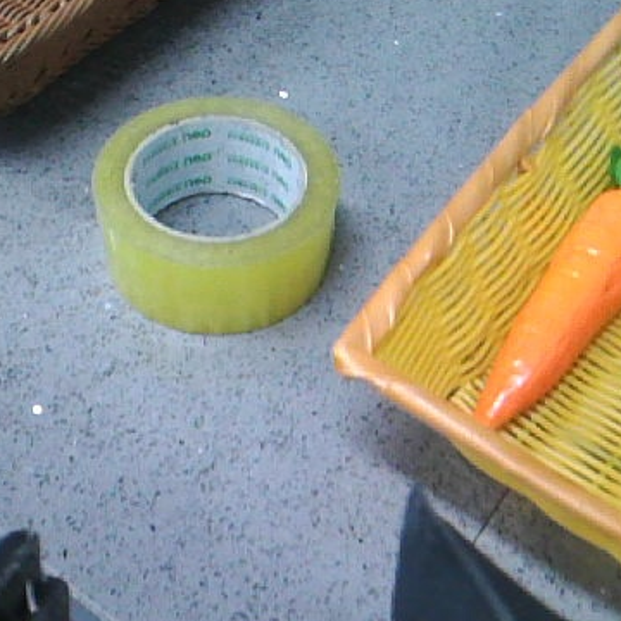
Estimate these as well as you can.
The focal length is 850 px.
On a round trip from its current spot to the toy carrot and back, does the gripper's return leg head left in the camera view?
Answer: yes
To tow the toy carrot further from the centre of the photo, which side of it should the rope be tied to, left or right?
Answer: right
